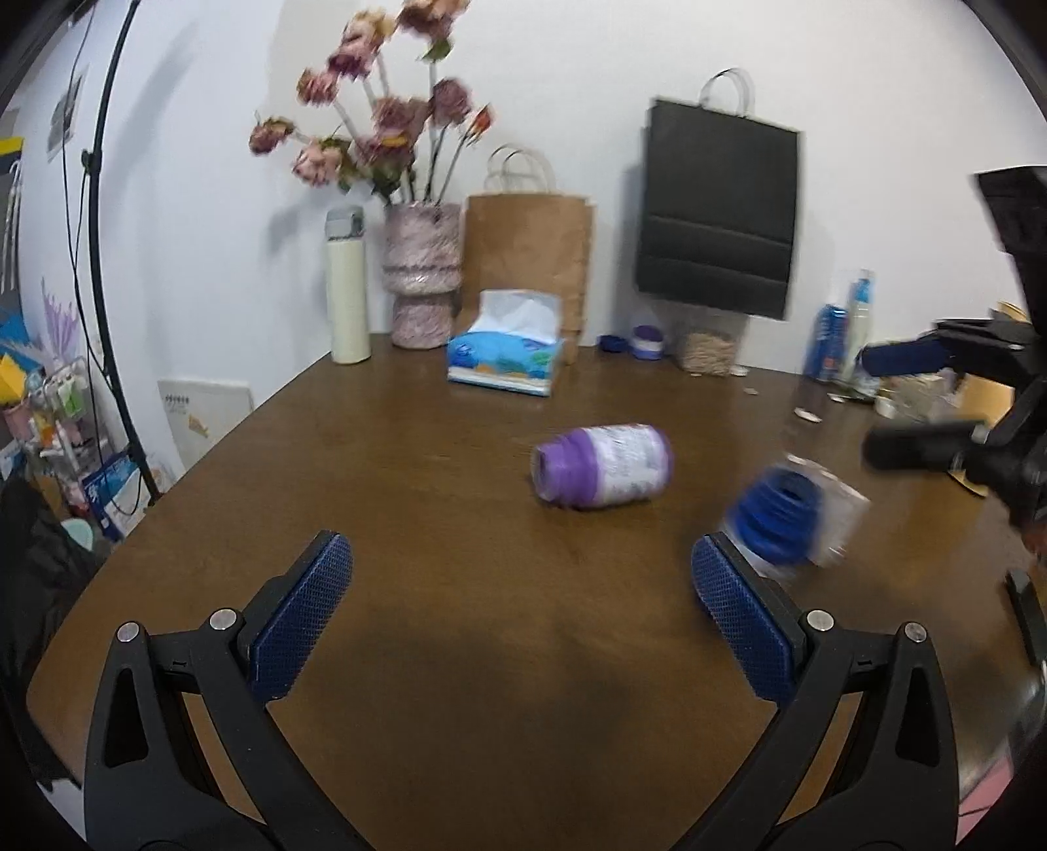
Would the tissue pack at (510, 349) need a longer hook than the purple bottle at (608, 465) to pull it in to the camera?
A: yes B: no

A: yes

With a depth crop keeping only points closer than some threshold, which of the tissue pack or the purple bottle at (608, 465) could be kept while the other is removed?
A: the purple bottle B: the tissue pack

A: the purple bottle

